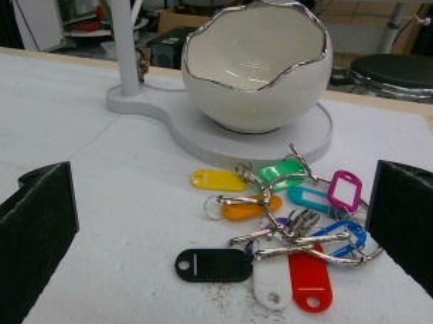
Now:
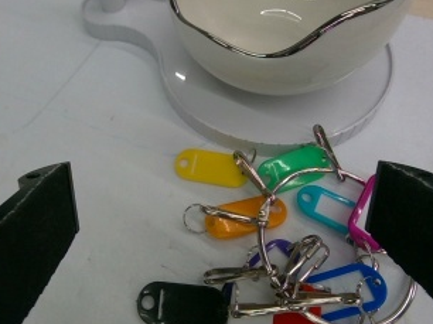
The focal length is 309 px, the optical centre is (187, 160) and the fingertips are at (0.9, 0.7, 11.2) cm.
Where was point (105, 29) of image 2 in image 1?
[126, 105]
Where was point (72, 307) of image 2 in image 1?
[116, 276]
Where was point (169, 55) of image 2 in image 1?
[177, 116]
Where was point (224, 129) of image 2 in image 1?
[226, 152]
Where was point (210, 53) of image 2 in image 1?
[216, 94]
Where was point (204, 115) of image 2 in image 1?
[209, 145]
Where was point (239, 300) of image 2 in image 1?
[260, 248]
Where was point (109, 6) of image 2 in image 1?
[128, 92]
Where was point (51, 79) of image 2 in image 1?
[83, 136]
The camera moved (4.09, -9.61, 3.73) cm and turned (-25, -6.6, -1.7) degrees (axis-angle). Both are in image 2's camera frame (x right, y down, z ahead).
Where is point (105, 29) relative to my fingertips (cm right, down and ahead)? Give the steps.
In image 1: (126, 105)
Lens distortion: small
With the camera's turn undone = (126, 105) rotated by (25, 6.6, 1.7) degrees = (159, -56)
Disparity in y = -56 - 29 = -85 px
Pixels from centre = -56 - 160 = -216 px
Depth = (focal length × move down - pixels from centre × move ahead) / disparity = (309 × (-9.61) - (-216) × 3.73) / (-85) = (-2969.49 - (-805.68)) / (-85) = -2163.81 / (-85) = 25.5 cm
Right of the camera = (x - centre x) × depth / focal length = (105 - 187) × 25.5 / 309 = -6.8 cm
Down from the camera = (y - centre y) × depth / focal length = (29 - 160) × 25.5 / 309 = -10.8 cm
From the fingertips = (right, down, depth) - fingertips = (-6.8, -10.8, 25.5) - (0.9, 0.7, 11.2) = (-7.7, -11.5, 14.3) cm
Between the fingers? no
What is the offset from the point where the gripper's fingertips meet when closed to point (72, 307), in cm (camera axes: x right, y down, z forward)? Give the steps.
In image 1: (116, 276)
Lens distortion: small
With the camera's turn undone = (116, 276) rotated by (25, 6.6, 1.7) degrees = (155, 134)
Disparity in y = 134 - 307 = -173 px
Pixels from centre = 134 - 160 = -26 px
Depth = (focal length × move down - pixels from centre × move ahead) / disparity = (309 × (-9.61) - (-26) × 3.73) / (-173) = (-2969.49 - (-96.98)) / (-173) = -2872.51 / (-173) = 16.6 cm
Right of the camera = (x - centre x) × depth / focal length = (72 - 187) × 16.6 / 309 = -6.2 cm
Down from the camera = (y - centre y) × depth / focal length = (307 - 160) × 16.6 / 309 = 7.9 cm
From the fingertips = (right, down, depth) - fingertips = (-6.2, 7.9, 16.6) - (0.9, 0.7, 11.2) = (-7.1, 7.2, 5.4) cm
Between the fingers? no
